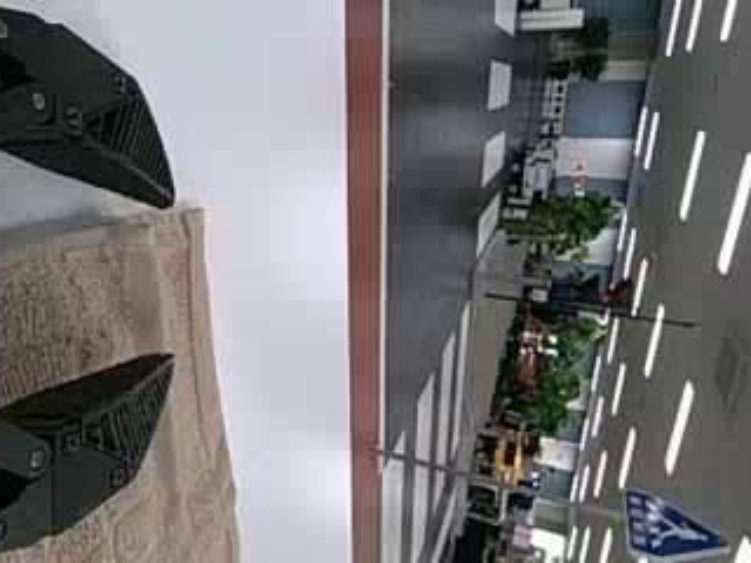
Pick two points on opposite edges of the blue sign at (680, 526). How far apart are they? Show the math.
Actual span ≈ 41.8 cm
Edge pixels: (627, 526), (709, 526)
Span in the image = 709 - 627 = 82 px
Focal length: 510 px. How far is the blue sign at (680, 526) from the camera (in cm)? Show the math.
Depth = focal length * actual span / span in the image = 510 * 41.8 / 82 = 260.0 cm
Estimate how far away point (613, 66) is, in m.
13.01
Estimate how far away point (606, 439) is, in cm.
1116.8
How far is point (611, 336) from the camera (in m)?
12.36
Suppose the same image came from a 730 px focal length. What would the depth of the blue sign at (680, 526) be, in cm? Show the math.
Depth = focal length * actual span / span in the image = 730 * 41.8 / 82 = 372.1 cm
